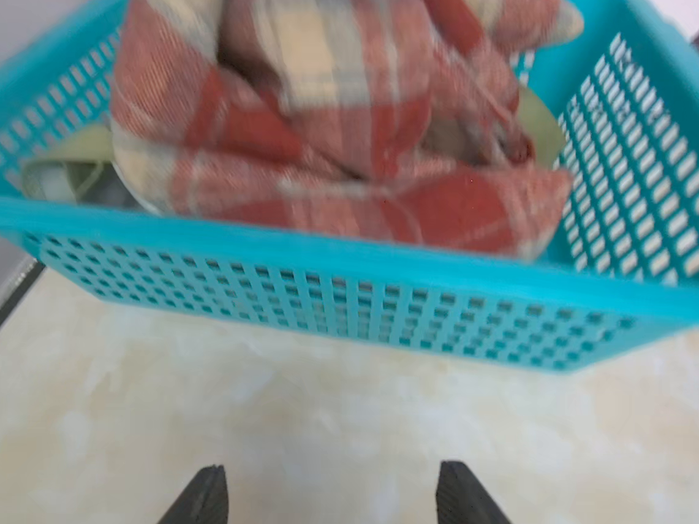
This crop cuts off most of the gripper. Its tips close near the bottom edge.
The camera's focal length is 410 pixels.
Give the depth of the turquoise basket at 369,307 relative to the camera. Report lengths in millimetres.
179
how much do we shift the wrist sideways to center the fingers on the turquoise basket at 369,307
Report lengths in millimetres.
right 20
